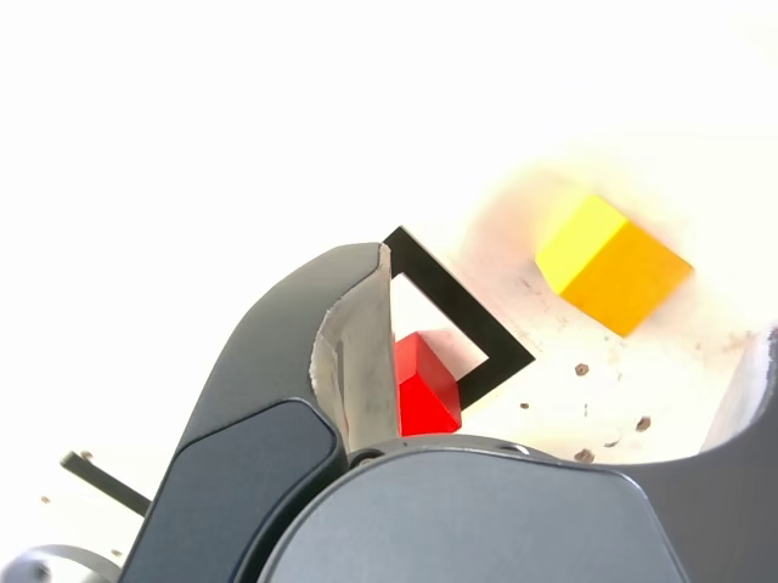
Question: Tell me the move, in the camera's own directions (left/right, up/down, forward/back), that brings the red cube at (x=430, y=409) to where the yellow cube at (x=601, y=261) is. (in cm)
Answer: Right: 6 centimeters, up: 7 centimeters and back: 4 centimeters

Question: Looking at the gripper camera image, is the yellow cube at (x=601, y=261) narrower than 3.8 centimeters?
Answer: No

